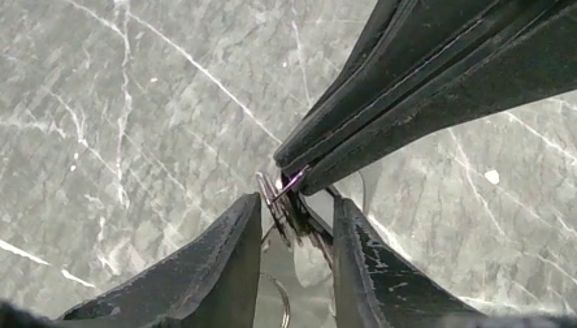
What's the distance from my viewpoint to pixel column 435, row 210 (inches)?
14.4

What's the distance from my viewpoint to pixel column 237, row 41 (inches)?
18.4

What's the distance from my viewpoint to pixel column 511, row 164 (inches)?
14.7

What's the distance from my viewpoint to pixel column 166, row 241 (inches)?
15.3

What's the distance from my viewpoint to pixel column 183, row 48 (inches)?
18.6

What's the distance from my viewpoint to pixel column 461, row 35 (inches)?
4.0

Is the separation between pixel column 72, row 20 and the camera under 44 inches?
yes

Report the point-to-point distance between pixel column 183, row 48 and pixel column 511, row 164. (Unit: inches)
10.9

